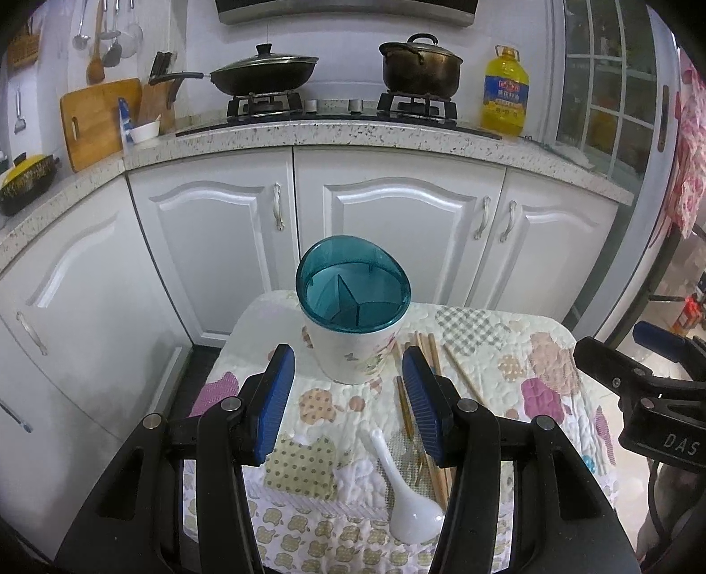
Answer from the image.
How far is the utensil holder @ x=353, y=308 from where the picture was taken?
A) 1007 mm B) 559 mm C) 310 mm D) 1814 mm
C) 310 mm
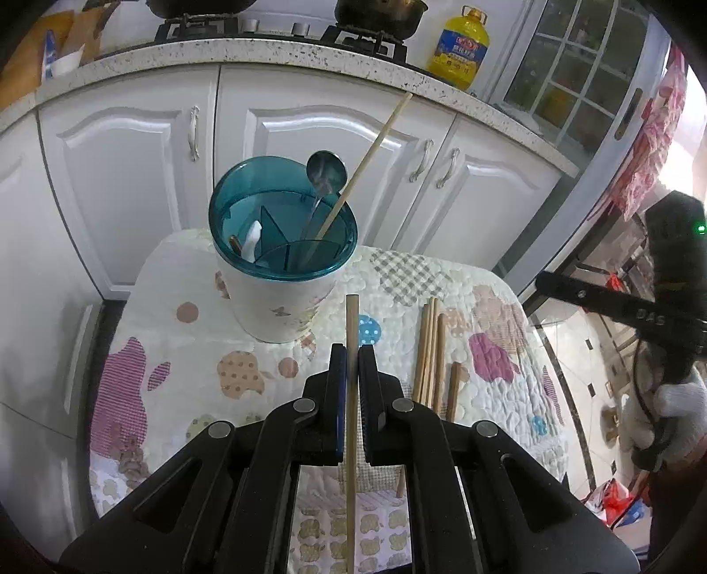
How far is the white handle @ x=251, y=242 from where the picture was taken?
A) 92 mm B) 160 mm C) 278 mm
B) 160 mm
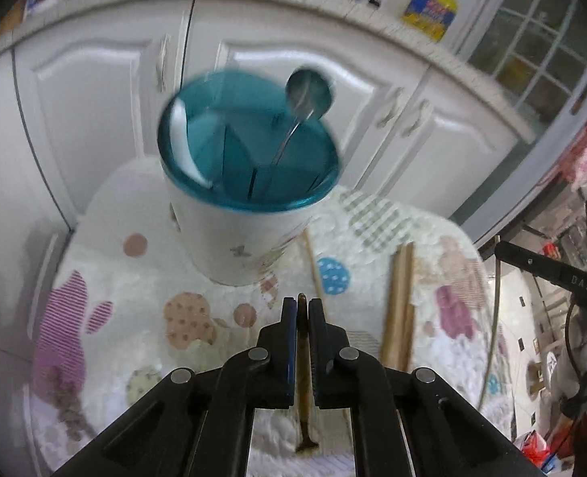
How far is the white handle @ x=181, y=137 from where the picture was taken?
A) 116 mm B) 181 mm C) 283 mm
A) 116 mm
